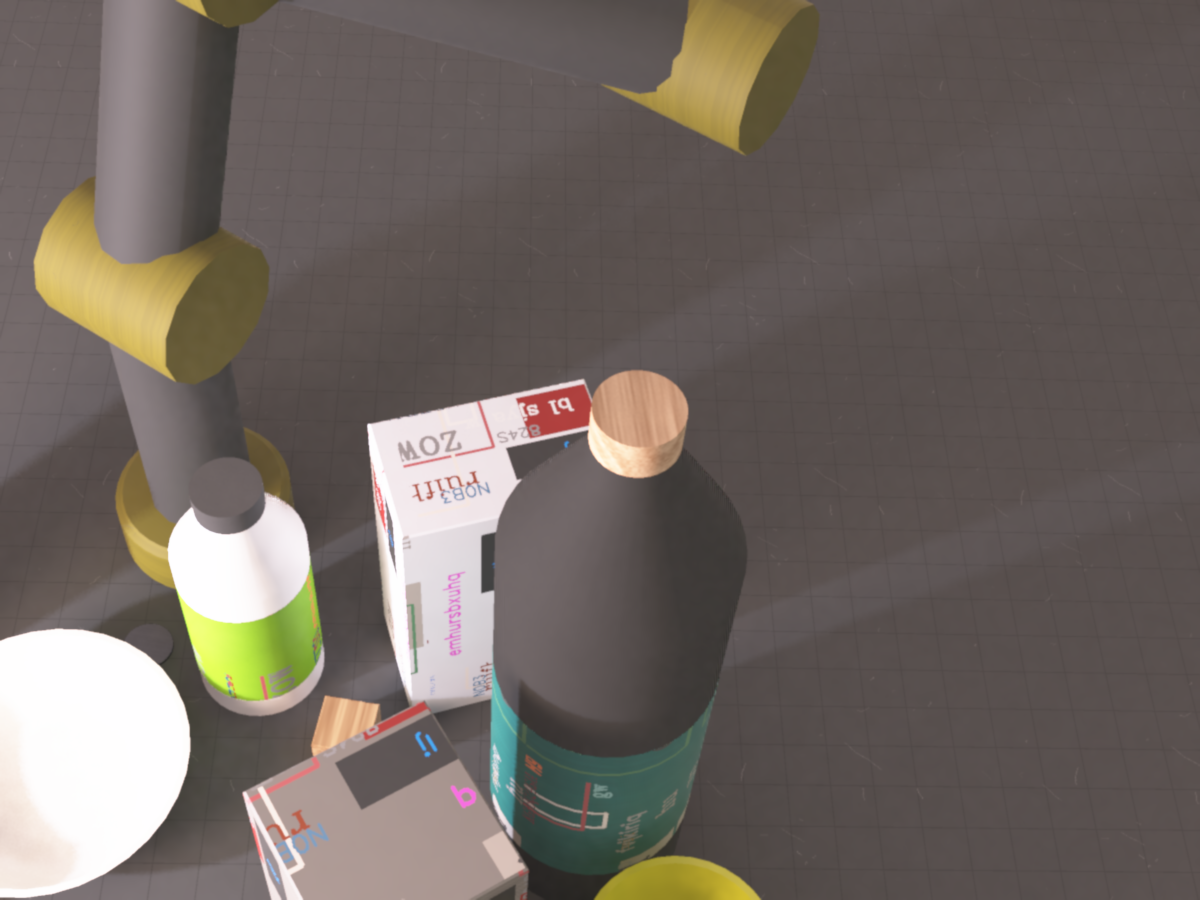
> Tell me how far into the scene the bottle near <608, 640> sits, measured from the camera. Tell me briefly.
Close to 55.1 centimetres.
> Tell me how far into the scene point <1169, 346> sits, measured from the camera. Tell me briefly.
Close to 95.7 centimetres.
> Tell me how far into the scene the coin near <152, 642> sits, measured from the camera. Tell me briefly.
Close to 80.4 centimetres.
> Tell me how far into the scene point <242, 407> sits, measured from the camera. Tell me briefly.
Close to 89.1 centimetres.
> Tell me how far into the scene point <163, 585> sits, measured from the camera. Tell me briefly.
Close to 82.5 centimetres.
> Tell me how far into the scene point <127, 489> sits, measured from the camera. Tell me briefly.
Close to 81.5 centimetres.
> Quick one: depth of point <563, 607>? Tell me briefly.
About 55.1 centimetres.
